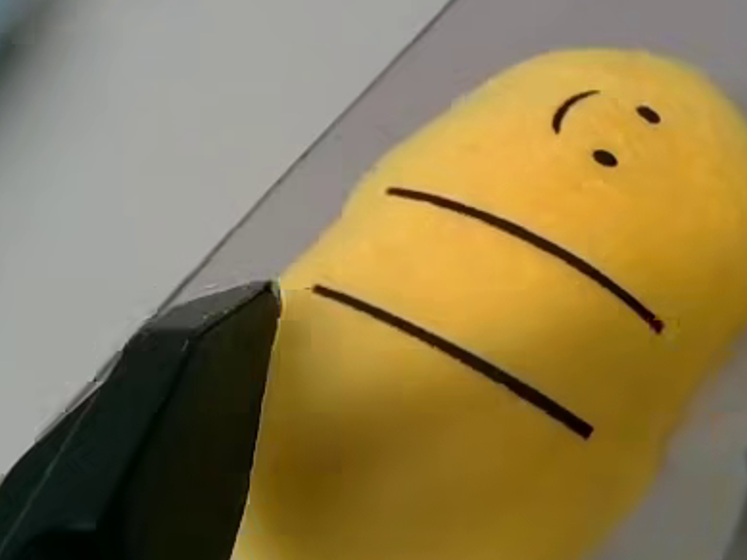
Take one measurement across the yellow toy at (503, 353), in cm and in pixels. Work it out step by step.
Physical size ≈ 5.8 cm
Opposite edges: (340, 219), (653, 476)
Apparent size = √((653 - 340)² + (476 - 219)²) = 405 px
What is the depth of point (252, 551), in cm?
9.7
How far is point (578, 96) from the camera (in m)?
0.11
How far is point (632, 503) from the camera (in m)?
0.10
